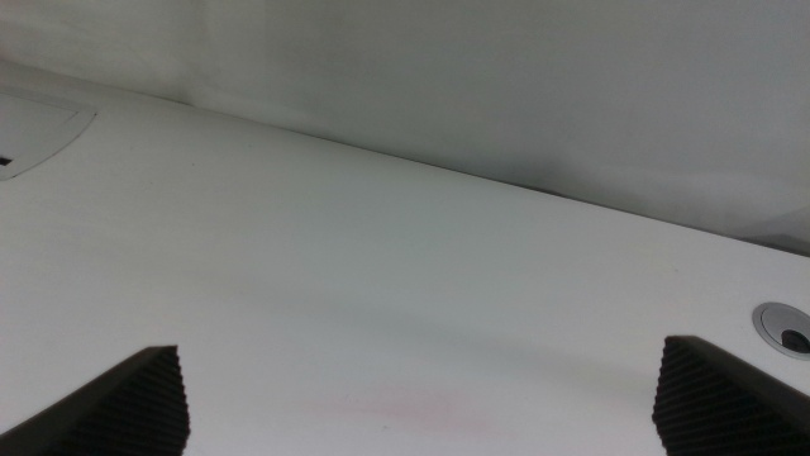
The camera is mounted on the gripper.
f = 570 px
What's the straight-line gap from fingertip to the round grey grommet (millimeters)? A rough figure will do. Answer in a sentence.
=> The round grey grommet lies roughly 441 millimeters from the fingertips.
